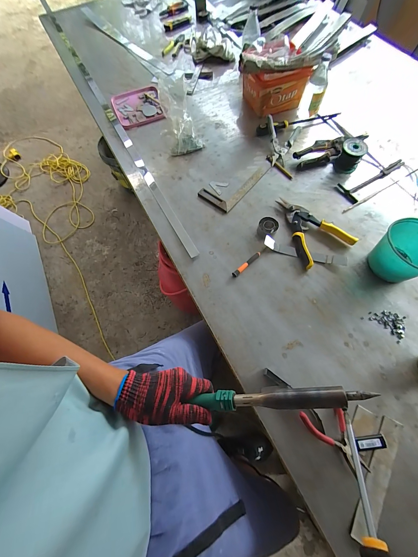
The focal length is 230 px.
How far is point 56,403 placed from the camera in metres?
0.256

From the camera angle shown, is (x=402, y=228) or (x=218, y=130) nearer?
(x=402, y=228)

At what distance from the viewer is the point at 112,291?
141.5 cm

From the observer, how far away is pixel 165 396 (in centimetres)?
32.8

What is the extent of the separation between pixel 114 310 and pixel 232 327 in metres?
1.018

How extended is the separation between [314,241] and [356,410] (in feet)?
1.339

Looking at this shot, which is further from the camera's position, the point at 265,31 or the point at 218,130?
the point at 265,31

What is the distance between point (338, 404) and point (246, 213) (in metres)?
0.536

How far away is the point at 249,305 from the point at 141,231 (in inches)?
46.51

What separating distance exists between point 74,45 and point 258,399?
157.5cm

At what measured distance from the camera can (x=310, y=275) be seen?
60.7 cm

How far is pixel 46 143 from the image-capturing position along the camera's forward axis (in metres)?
1.885

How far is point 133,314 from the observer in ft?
4.492

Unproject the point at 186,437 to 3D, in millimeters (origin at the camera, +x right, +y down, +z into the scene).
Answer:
(-43, 302, 445)

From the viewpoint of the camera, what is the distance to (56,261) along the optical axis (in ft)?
4.963

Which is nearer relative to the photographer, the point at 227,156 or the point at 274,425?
the point at 274,425

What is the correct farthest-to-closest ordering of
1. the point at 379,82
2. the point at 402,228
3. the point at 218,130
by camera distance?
the point at 379,82 > the point at 218,130 > the point at 402,228

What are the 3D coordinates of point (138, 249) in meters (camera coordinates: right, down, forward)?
(-0.460, -0.189, 1.526)

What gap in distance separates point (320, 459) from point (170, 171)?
2.761 ft

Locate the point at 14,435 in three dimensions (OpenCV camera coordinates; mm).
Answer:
(-169, 136, 203)

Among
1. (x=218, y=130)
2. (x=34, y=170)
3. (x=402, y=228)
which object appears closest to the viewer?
(x=402, y=228)

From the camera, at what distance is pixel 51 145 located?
1853 mm

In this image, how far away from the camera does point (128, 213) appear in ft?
5.395
